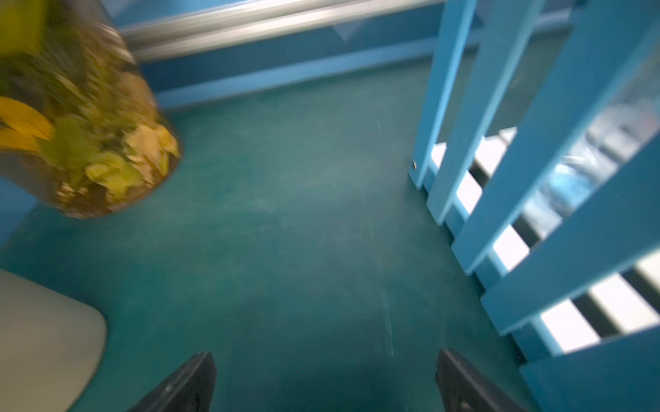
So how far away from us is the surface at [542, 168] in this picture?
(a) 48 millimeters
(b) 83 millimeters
(b) 83 millimeters
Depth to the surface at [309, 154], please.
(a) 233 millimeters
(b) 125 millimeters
(a) 233 millimeters
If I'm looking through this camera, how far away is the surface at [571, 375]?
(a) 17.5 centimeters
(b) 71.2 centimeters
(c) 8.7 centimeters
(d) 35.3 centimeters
(c) 8.7 centimeters
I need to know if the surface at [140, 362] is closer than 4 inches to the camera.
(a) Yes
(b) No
(b) No
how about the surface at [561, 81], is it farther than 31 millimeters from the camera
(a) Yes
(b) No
(a) Yes
